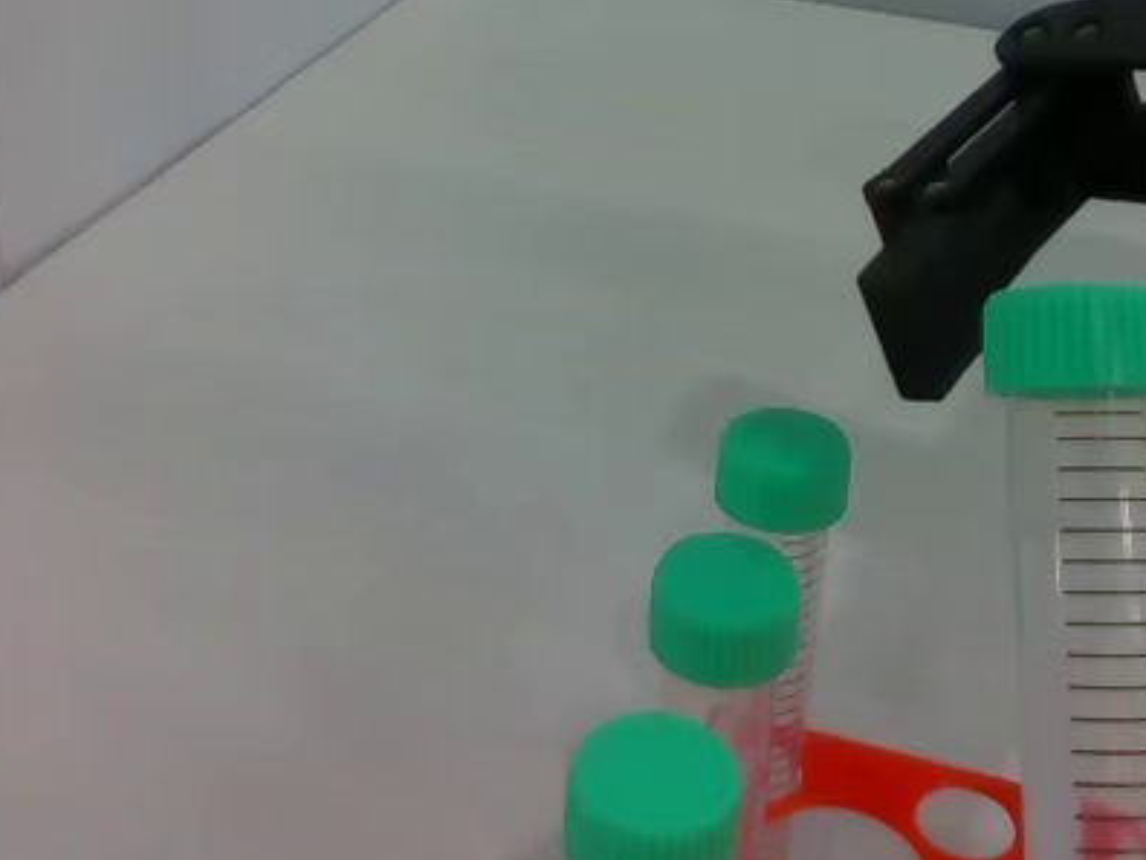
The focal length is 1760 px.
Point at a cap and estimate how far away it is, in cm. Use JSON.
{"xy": [652, 786], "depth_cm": 20.8}
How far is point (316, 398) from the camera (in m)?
0.484
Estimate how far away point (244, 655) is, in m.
0.393
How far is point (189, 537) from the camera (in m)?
0.428
